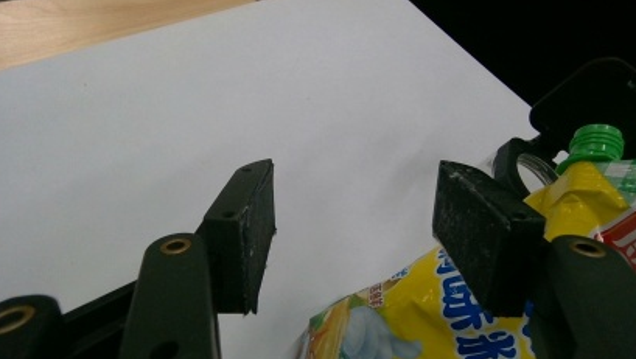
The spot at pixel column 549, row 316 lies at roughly 6.4 centimeters from the camera.
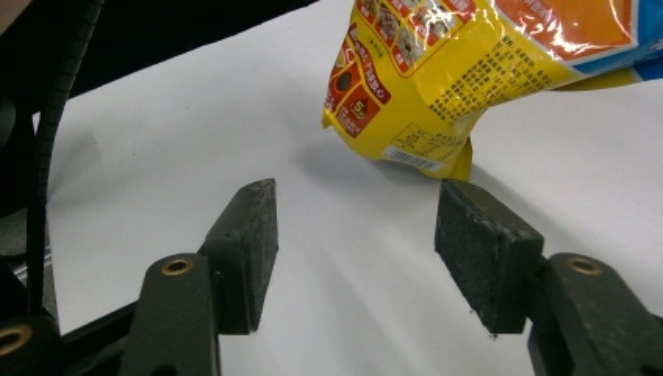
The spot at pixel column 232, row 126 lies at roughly 27.5 centimeters from the camera.
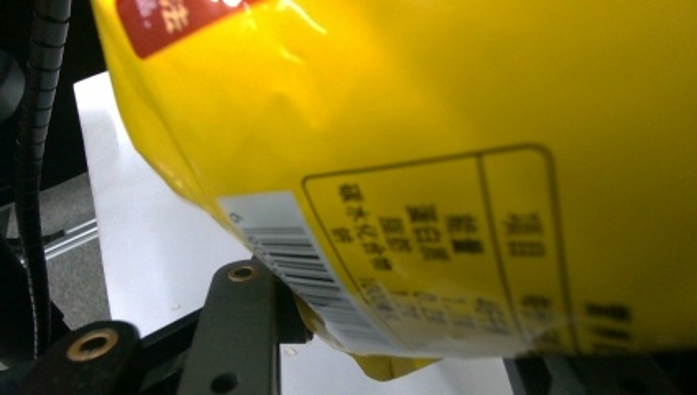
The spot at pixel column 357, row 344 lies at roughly 7.9 centimeters from the camera.
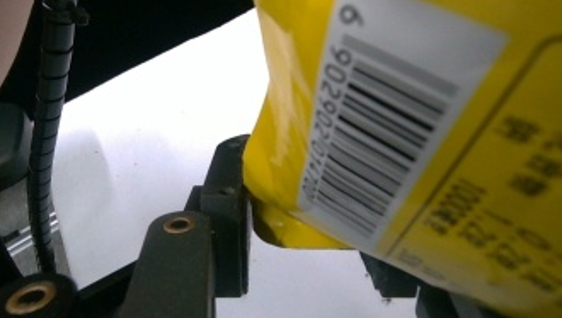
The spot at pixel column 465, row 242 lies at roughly 5.4 centimeters from the camera.
